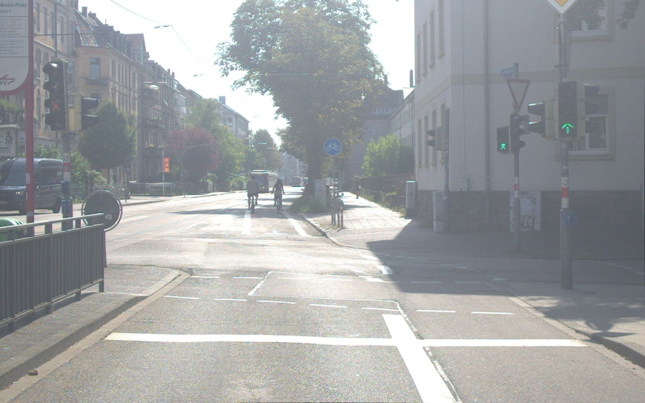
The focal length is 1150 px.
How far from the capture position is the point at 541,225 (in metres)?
29.3

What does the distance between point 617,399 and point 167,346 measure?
4.30 metres

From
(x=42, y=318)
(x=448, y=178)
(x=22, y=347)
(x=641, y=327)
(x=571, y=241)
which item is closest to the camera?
(x=22, y=347)

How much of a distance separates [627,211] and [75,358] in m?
21.2

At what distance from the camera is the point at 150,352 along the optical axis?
1057 cm

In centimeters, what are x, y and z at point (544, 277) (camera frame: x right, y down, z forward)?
(371, 132, 1904)

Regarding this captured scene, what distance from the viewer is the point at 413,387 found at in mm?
8912

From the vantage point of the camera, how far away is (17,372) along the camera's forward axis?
8.59 m

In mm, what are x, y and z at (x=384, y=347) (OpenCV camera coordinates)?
(612, 1434, 11042)

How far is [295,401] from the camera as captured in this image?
8.22 m

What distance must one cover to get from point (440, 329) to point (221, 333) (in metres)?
2.46

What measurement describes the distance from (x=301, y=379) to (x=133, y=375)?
136 cm

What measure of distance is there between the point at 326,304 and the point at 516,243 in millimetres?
13129

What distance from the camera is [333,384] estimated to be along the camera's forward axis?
9025mm

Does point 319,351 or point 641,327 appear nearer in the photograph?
point 319,351

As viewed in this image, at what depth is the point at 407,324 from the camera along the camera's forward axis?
13.0 m

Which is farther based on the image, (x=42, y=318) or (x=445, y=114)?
(x=445, y=114)

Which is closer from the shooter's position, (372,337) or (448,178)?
(372,337)

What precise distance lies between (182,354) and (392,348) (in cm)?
203

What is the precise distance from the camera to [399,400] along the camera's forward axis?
8419 millimetres

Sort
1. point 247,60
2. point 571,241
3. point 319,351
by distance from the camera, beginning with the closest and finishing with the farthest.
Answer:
point 319,351 < point 571,241 < point 247,60

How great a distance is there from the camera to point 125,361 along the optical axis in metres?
9.96

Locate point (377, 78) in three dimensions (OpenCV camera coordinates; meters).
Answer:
(3.30, -6.84, 66.81)
